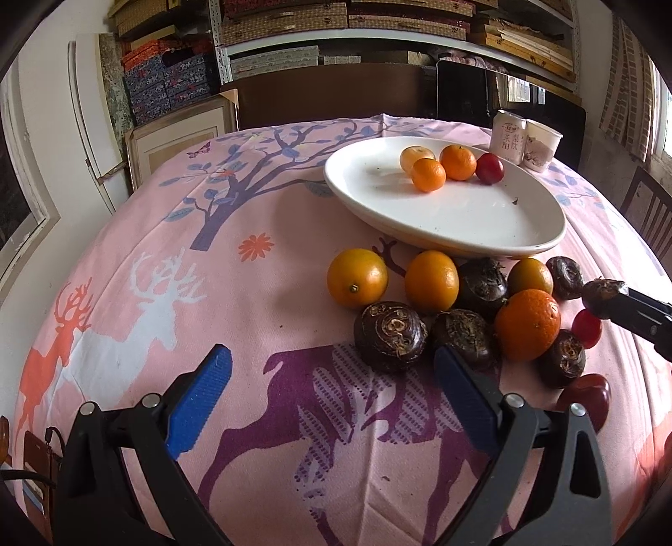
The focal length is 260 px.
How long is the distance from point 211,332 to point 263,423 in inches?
2.88

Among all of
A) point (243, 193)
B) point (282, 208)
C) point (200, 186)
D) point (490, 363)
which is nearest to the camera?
point (490, 363)

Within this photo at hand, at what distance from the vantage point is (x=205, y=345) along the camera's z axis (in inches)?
5.95

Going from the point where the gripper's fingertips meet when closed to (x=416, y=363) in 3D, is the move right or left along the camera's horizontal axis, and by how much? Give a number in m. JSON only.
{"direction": "right", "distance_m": 0.048}

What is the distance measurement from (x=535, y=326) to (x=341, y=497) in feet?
0.423

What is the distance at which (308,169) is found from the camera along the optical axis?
31.8 centimetres

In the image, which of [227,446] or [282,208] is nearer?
[227,446]

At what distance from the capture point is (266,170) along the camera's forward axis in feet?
1.064

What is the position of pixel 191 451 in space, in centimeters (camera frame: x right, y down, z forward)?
(-7.7, 9.6, 10.2)

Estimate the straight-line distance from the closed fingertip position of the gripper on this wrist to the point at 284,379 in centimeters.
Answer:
3.5

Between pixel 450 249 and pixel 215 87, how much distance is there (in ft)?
4.289

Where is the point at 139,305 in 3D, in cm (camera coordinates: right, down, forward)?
(-16.2, 2.4, 17.2)

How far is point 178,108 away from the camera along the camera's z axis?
878 millimetres

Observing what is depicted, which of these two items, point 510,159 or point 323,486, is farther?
point 510,159

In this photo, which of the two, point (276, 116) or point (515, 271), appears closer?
point (515, 271)

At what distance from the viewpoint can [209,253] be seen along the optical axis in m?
0.213

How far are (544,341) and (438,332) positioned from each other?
0.063 metres

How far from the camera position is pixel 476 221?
210 millimetres

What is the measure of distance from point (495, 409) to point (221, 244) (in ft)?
0.760

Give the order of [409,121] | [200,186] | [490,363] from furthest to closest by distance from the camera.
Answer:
1. [409,121]
2. [200,186]
3. [490,363]

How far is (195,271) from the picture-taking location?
0.199 metres

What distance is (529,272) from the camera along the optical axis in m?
0.135

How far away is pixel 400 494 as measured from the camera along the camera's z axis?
0.086 metres

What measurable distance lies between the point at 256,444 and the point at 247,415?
0.058ft

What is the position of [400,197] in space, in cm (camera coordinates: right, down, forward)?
(6.7, -7.8, 24.2)

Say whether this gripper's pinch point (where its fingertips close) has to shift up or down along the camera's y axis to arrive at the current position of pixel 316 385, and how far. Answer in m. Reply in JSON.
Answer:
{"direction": "down", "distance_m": 0.025}

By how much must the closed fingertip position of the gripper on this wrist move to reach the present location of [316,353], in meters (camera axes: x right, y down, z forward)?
(-0.009, 0.010, 0.015)
